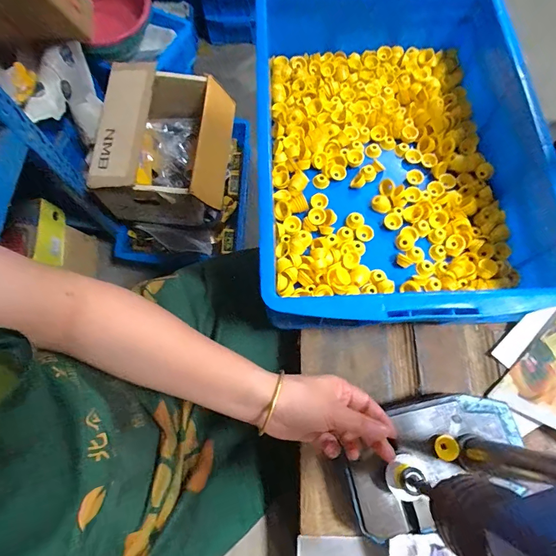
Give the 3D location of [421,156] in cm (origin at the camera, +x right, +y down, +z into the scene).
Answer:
(21.7, -18.5, 55.1)

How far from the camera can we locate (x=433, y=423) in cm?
40.4

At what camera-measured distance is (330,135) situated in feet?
1.824

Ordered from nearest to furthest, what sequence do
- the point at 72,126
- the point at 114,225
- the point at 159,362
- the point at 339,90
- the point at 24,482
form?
the point at 24,482 → the point at 159,362 → the point at 339,90 → the point at 72,126 → the point at 114,225

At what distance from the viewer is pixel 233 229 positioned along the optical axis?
1065 millimetres

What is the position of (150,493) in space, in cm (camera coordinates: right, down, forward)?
(-12.7, 21.6, 36.5)

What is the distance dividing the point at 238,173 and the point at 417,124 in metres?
0.640

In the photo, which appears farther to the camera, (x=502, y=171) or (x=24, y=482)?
(x=502, y=171)

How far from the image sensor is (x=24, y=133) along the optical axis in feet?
2.123

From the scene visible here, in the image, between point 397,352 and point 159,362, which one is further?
point 397,352

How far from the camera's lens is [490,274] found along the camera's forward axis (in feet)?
1.567

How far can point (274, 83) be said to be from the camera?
1.925 feet

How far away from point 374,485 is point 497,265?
317 millimetres

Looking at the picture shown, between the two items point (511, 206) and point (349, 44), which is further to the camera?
point (349, 44)

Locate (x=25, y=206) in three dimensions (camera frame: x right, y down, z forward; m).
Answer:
(-0.632, -0.178, 0.909)

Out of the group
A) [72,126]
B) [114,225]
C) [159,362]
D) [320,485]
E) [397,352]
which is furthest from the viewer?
[114,225]

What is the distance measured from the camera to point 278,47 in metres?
0.592

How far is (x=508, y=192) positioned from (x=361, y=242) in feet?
0.677

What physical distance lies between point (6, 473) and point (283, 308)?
0.814ft

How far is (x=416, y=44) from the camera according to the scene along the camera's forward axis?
2.048ft

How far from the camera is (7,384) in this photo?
8.54 inches

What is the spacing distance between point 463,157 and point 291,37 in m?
0.328

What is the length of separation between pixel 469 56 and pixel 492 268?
33.0cm
